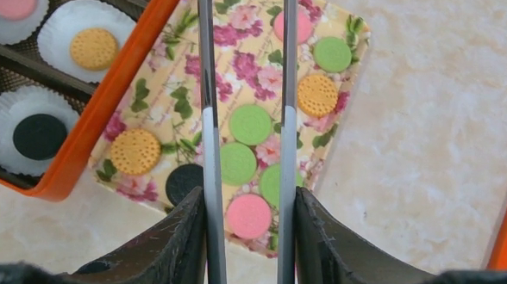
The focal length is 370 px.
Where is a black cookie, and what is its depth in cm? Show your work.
Location: (40, 131)
Endpoints: (25, 156), (52, 116)
Apparent span = sqrt((52 - 25)^2 + (156 - 116)^2) = 48 px
Physical span ≈ 4.4 cm
Distance = focal length * physical span / apparent span = 370 * 4.4 / 48 = 33.9 cm
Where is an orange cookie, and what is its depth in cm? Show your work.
Location: (317, 90)
Endpoints: (317, 75), (317, 117)
Apparent span = 117 - 75 = 42 px
Physical span ≈ 4.8 cm
Distance = focal length * physical span / apparent span = 370 * 4.8 / 42 = 42.3 cm
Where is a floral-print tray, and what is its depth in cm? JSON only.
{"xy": [157, 109], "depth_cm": 39.2}
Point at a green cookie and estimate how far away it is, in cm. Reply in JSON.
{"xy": [269, 184], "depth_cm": 37.9}
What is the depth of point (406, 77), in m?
0.446
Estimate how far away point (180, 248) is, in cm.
9.0
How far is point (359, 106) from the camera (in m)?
0.428
